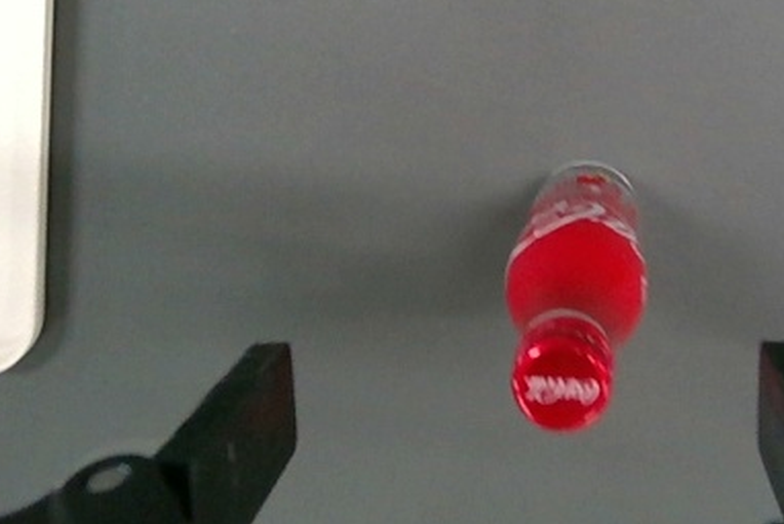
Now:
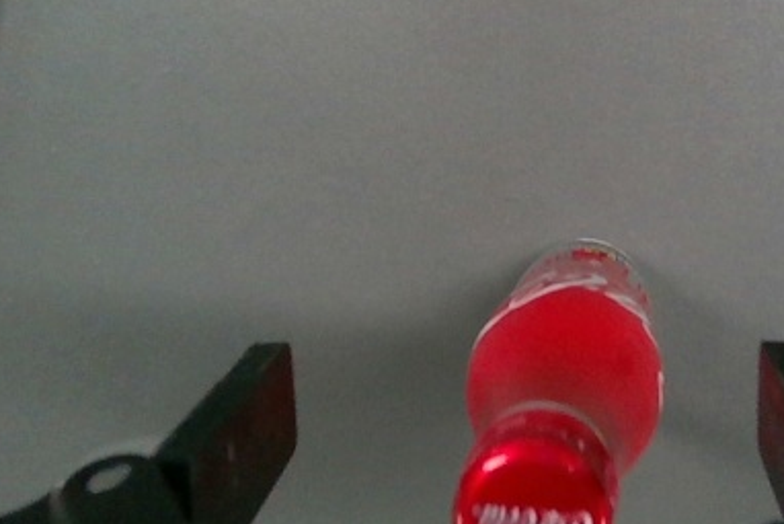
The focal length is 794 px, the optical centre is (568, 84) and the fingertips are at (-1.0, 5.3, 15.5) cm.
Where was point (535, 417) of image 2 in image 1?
[560, 322]
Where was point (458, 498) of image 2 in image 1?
[514, 371]
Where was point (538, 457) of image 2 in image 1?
[563, 348]
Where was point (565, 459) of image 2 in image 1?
[580, 349]
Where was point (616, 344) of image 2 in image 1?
[613, 263]
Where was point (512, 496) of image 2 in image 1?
[547, 370]
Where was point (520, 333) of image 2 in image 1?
[544, 258]
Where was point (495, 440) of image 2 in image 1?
[535, 337]
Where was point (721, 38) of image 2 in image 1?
out of view
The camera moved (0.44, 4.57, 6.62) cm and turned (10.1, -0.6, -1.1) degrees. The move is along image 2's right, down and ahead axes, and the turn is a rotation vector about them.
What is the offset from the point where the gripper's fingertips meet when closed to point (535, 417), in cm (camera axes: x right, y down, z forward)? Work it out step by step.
In image 1: (560, 322)
Lens distortion: small
With the camera's turn undone = (560, 322) rotated by (-10.1, 0.6, 1.1) degrees = (562, 485)
Disparity in y = 485 - 417 = 68 px
Pixels from centre = 485 - 84 = 401 px
Depth = (focal length * move down - pixels from centre * move ahead) / disparity = (794 * 4.57 - 401 * 6.62) / 68 = (3628.58 - 2654.62) / 68 = 973.96 / 68 = 14.3 cm
Right of the camera = (x - centre x) * depth / focal length = (535 - 568) * 14.3 / 794 = -0.6 cm
Down from the camera = (y - centre y) * depth / focal length = (417 - 84) * 14.3 / 794 = 6.0 cm
From the fingertips = (right, down, depth) - fingertips = (-0.6, 6.0, 14.3) - (-1.0, 5.3, 15.5) = (0.4, 0.7, -1.2) cm
Would closing now pinch that exact spot? yes
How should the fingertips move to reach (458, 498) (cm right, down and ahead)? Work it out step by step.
In image 1: (514, 371)
Lens distortion: small
With the camera's turn undone = (514, 371) rotated by (-10.1, 0.6, 1.1) degrees = (511, 540)
Disparity in x = 511 - 458 = 53 px
Pixels from centre = 511 - 568 = -57 px
Depth = (focal length * move right - pixels from centre * move ahead) / disparity = (794 * 0.44 - (-57) * 6.62) / 53 = (349.36 - (-377.34)) / 53 = 726.7 / 53 = 13.7 cm
Right of the camera = (x - centre x) * depth / focal length = (458 - 568) * 13.7 / 794 = -1.9 cm
Down from the camera = (y - centre y) * depth / focal length = (498 - 84) * 13.7 / 794 = 7.1 cm
From the fingertips = (right, down, depth) - fingertips = (-1.9, 7.1, 13.7) - (-1.0, 5.3, 15.5) = (-0.9, 1.8, -1.8) cm
Would closing now pinch that exact spot? maybe
